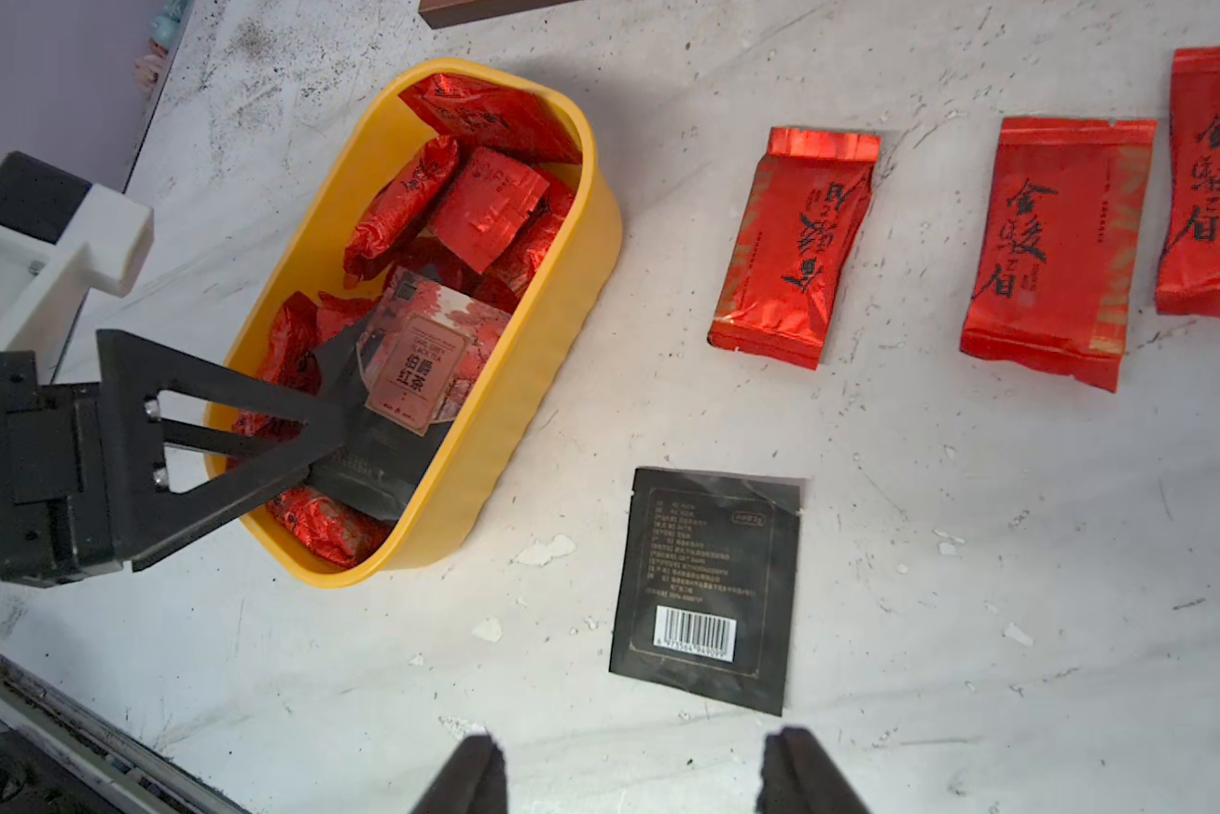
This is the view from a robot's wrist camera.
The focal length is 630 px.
Q1. I'd like the real length of the red-and-black tea bag at x=1072, y=169, please. A rough figure will do. Tell me briefly.
A1. around 10 cm

